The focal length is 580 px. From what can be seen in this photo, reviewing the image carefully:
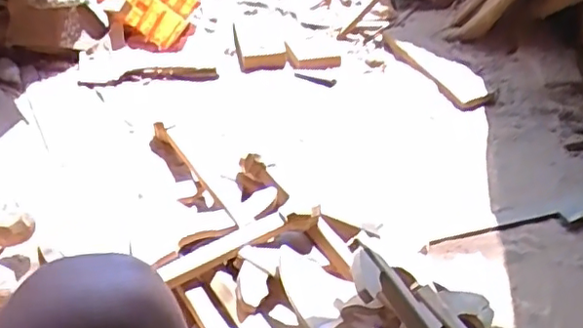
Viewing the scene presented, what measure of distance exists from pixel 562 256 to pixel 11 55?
3.693 ft

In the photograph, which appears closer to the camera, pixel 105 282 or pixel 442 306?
pixel 105 282

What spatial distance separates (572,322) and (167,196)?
25.70 inches

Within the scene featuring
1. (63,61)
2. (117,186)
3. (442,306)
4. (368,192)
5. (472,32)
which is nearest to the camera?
(442,306)

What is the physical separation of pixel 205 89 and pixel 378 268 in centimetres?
66.1

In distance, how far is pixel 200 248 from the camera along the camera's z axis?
84.4 centimetres

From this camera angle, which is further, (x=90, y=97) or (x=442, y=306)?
(x=90, y=97)

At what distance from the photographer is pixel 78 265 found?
34.2cm

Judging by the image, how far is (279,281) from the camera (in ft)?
2.62

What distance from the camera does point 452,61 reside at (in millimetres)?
1302

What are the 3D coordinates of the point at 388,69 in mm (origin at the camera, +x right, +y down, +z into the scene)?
(214, -207, 1283)

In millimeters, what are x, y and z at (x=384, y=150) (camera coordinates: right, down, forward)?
(223, -32, 1397)

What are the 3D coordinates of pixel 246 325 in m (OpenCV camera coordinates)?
(-0.058, 0.207, 0.747)

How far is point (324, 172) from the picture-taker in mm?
1511

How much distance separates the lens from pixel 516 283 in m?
0.91

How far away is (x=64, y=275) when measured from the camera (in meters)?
0.34

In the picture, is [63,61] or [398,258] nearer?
[398,258]

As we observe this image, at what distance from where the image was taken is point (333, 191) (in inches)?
60.94

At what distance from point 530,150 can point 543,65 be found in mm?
235

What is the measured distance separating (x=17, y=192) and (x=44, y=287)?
0.82 metres

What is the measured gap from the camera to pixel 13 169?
106.8 centimetres

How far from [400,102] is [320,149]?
24.7cm

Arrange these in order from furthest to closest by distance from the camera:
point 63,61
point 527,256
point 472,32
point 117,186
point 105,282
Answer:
point 472,32 → point 63,61 → point 117,186 → point 527,256 → point 105,282
